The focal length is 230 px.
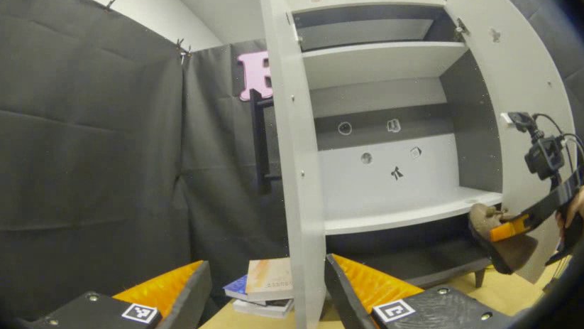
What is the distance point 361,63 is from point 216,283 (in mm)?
1366

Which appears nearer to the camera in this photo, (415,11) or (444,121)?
(415,11)

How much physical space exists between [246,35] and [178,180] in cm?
304.5

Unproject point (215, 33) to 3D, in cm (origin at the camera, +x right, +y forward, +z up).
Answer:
(-112.5, 280.2, 228.6)

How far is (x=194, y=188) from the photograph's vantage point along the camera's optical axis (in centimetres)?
113.6

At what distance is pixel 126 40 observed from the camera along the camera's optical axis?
2.629 ft

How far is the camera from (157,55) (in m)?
1.05

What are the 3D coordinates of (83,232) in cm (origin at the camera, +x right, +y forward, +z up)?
(-77.3, 55.0, -32.1)

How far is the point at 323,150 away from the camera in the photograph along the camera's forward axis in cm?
78.7

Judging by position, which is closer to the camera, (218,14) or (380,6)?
(380,6)

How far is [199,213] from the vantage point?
1123mm

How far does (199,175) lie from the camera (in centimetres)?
114.5

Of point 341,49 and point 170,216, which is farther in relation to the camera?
point 170,216

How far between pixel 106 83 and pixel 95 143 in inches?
12.99

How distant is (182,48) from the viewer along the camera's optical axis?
1275 millimetres

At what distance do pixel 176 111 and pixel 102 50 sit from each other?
0.60 m

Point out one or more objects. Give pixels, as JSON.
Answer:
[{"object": "shoe", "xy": [501, 247]}]

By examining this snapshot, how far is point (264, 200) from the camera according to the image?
114.6 centimetres
